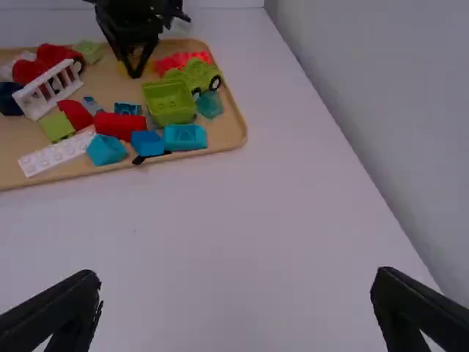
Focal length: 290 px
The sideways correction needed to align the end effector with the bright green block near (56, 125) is 23.5 cm left.
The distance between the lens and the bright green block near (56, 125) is 37.0 cm.
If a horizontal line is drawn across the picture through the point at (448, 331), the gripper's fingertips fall above it.
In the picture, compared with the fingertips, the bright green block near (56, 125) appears higher.
